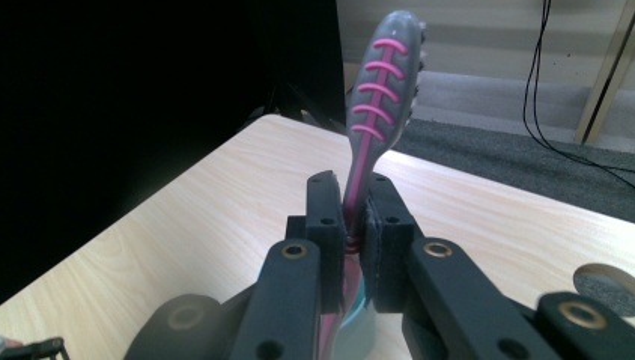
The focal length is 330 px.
1. Judging from the image, how far is the point at <455, 133> from the point at <185, 283>, in mm? A rough figure will do.
1502 millimeters
2. Report the point-to-point distance between the point at <56, 220> and the point at <182, 232>. [mm] A rough figure will do.
625 millimeters
3. 600 millimeters: is the point at <145, 302> farther than that from the camera? (yes/no)
no
4. In terms of depth, which comes first from the camera: the point at <331, 30> or the point at <56, 220>?
the point at <56, 220>
5. Estimate how far from the lens the point at <282, 208> is. [mm] A rough figure will do.
444 millimeters
6. which is deeper the point at <455, 133> or the point at <182, 232>
the point at <455, 133>
7. Say the depth of the point at <185, 283>. [mm] A rough figure will do.
384 millimeters
